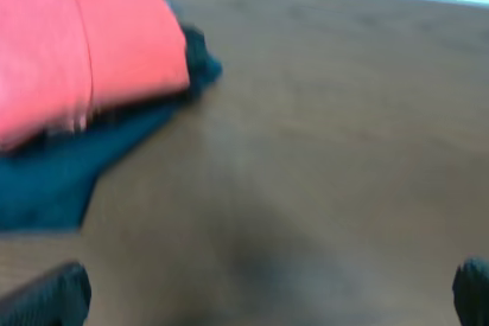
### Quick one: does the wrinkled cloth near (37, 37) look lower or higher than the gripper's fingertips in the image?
The wrinkled cloth near (37, 37) is higher in the image.

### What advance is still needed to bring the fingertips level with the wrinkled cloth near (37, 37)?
Estimated 18.2 centimeters.

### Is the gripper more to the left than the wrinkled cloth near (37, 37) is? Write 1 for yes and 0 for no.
0

